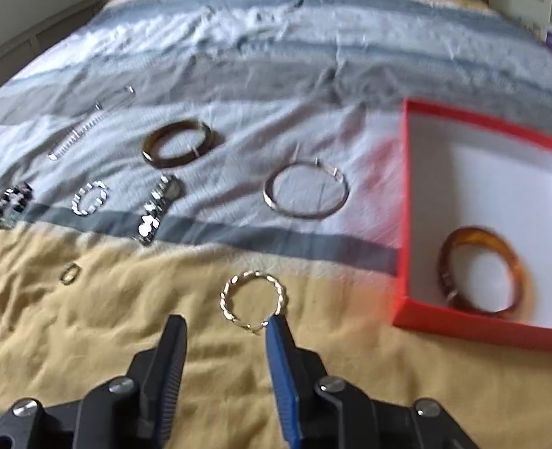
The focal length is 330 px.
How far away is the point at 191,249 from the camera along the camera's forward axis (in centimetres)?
22.7

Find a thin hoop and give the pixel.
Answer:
(305, 191)

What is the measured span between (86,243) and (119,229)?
0.033 meters

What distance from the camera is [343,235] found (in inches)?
9.11

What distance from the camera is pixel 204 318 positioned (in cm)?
19.3

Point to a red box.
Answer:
(410, 201)

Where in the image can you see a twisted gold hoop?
[252,297]

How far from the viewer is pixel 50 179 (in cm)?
29.8

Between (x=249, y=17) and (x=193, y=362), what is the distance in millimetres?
753

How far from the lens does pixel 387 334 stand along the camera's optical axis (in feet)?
0.602

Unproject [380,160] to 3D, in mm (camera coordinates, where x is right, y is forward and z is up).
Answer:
(96, 283, 58)

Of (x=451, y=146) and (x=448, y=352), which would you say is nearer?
(x=448, y=352)

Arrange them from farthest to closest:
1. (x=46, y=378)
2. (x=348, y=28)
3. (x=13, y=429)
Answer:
(x=348, y=28) → (x=46, y=378) → (x=13, y=429)

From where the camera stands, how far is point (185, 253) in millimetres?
224

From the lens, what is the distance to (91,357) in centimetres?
16.8

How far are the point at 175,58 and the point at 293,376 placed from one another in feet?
1.816

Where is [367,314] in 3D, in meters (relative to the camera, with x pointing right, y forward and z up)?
(0.059, 0.193, -0.055)

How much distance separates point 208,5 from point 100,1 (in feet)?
4.661

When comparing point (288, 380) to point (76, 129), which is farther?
point (76, 129)

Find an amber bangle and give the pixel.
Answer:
(480, 271)

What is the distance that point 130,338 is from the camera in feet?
0.596
